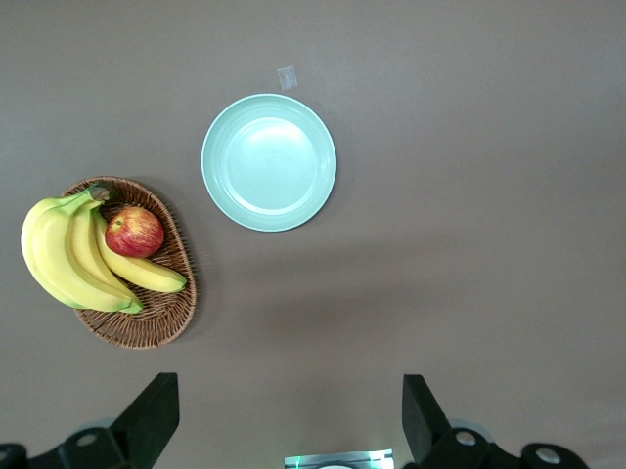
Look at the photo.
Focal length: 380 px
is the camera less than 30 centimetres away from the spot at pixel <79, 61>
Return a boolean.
False
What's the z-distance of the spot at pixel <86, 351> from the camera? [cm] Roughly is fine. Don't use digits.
Sixty-five centimetres
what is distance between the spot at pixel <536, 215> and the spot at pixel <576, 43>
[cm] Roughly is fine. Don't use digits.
Twenty-four centimetres
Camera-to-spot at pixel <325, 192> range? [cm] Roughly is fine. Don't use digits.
Fifty-six centimetres
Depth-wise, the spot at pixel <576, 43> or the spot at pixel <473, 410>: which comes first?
The spot at pixel <576, 43>
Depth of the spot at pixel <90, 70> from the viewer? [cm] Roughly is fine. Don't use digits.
Fifty-five centimetres
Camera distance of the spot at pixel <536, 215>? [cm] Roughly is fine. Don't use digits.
Fifty-seven centimetres
